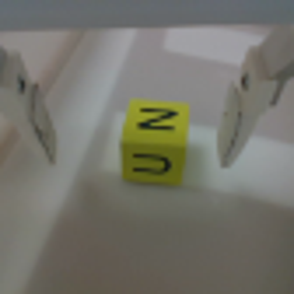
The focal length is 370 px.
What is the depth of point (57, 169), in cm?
22.1
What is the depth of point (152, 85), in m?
0.276
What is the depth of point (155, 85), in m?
0.276
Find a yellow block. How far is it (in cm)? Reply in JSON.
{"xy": [155, 138], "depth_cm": 20.0}
